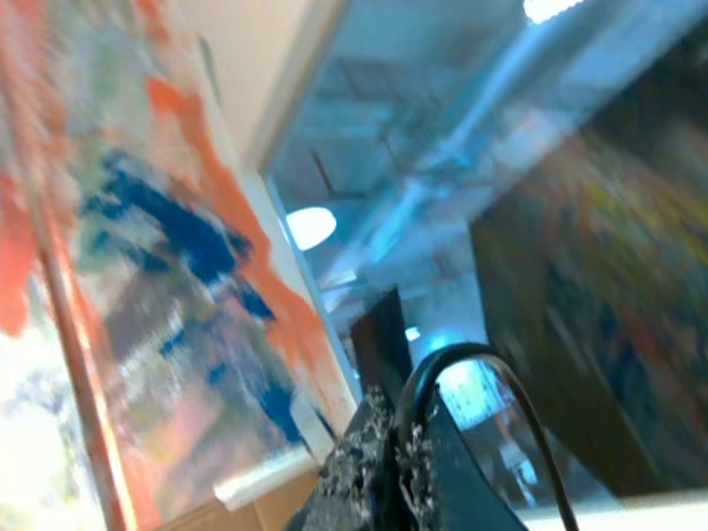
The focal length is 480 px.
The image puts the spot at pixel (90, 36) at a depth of 133.3cm.
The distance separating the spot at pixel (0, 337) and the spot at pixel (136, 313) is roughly 21.6cm.
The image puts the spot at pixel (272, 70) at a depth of 106.5cm.
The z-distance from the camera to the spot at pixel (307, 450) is 100.8cm.
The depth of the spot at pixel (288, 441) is 100.0cm.
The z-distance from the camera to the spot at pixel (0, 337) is 88.8cm.
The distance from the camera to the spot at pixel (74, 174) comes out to 110.4cm.
